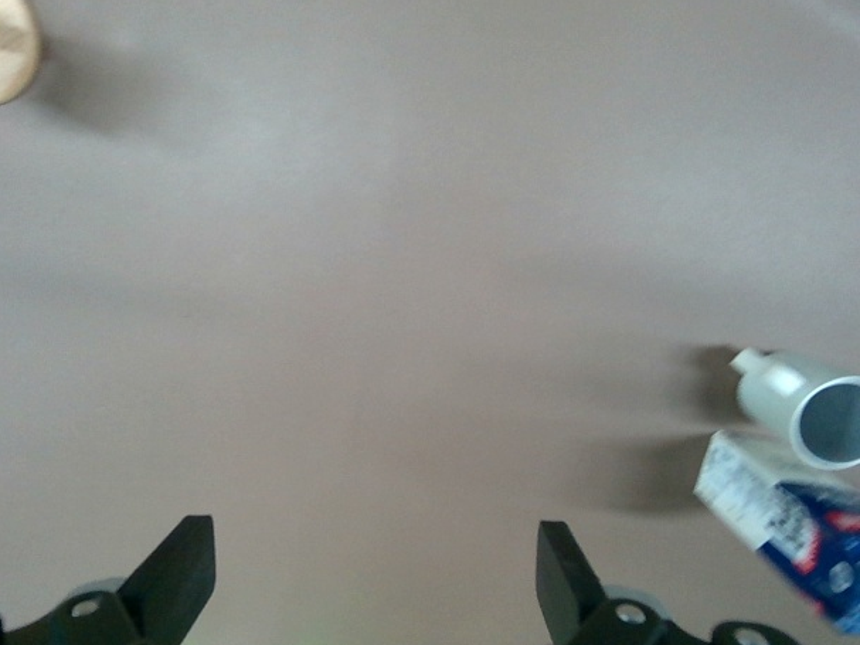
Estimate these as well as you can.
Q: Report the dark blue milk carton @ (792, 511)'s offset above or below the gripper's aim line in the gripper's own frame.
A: down 10.3 cm
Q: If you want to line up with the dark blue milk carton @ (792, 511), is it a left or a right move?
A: right
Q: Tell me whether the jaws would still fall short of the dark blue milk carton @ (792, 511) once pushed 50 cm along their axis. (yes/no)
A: no
